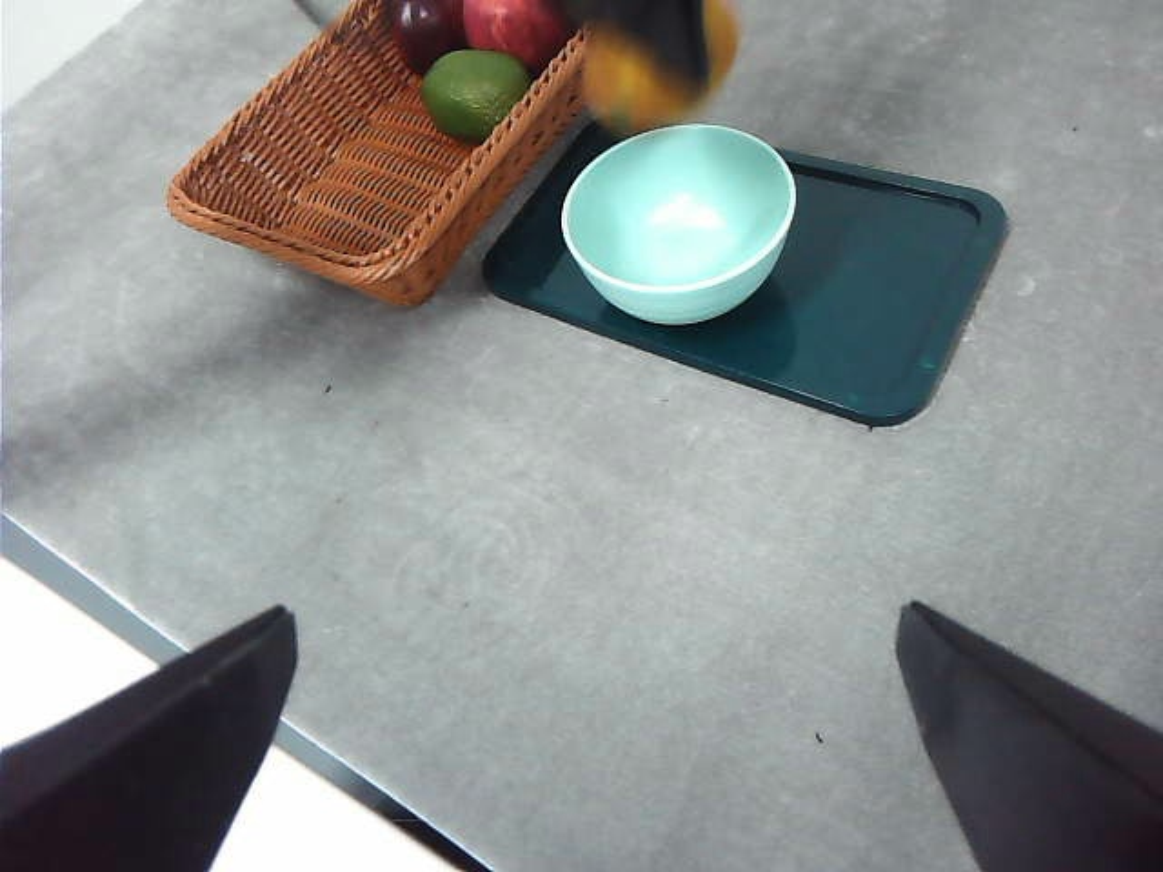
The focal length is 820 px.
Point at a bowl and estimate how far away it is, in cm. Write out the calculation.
Position in the image: (676, 218)
Endpoints: (590, 282), (779, 156)
Apparent size = sqrt((779 - 590)^2 + (282 - 156)^2) = 227 px
True size ≈ 11.9 cm
Distance from the camera = focal length * true size / apparent size = 820 * 11.9 / 227 = 43.0 cm
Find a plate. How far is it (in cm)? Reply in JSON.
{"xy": [873, 309], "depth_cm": 43.1}
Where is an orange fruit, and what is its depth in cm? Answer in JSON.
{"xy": [640, 75], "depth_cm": 31.4}
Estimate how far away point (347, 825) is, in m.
0.349
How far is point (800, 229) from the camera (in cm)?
47.1
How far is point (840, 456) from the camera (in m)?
0.394
